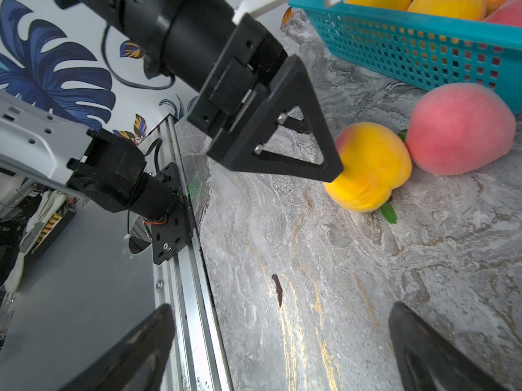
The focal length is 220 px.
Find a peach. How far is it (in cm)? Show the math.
Location: (462, 126)
Endpoints: (442, 86), (475, 169)
Size in the image = √((475 - 442)² + (169 - 86)²) = 89 px
Physical size ≈ 7.1 cm
Distance from the camera = focal length · physical size / size in the image = 220 · 7.1 / 89 = 17.6 cm
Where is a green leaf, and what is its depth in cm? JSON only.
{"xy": [388, 212], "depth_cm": 22.7}
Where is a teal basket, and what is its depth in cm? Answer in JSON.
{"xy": [427, 50], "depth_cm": 21.4}
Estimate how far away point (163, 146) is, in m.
0.528
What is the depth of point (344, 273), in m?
0.221
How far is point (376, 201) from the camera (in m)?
0.197
